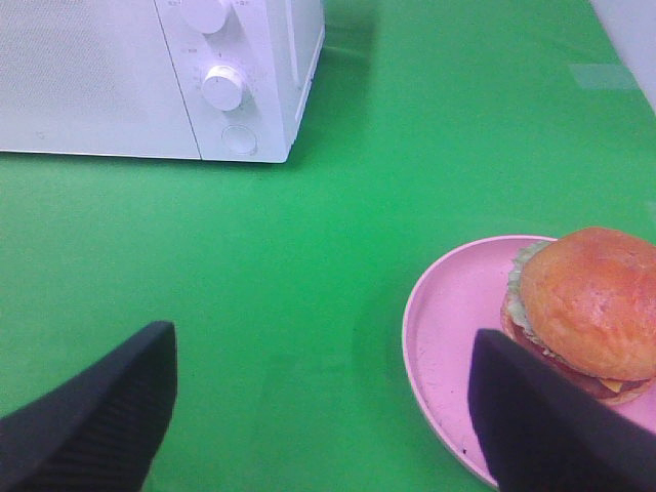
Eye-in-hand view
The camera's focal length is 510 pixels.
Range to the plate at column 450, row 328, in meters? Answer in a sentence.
The plate at column 450, row 328 appears at a camera distance of 0.390 m.
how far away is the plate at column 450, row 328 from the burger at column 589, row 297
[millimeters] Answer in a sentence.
The plate at column 450, row 328 lies at a distance from the burger at column 589, row 297 of about 125 mm.
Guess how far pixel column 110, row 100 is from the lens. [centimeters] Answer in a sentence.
The camera is separated from pixel column 110, row 100 by 48.9 cm.
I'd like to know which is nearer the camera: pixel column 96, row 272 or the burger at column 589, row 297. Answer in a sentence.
Between the burger at column 589, row 297 and pixel column 96, row 272, the nearer to the camera turns out to be the burger at column 589, row 297.
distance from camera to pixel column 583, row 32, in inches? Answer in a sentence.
The distance from the camera to pixel column 583, row 32 is 28.1 in.
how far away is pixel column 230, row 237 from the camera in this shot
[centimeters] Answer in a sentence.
The estimated depth of pixel column 230, row 237 from the camera is 48.2 cm.
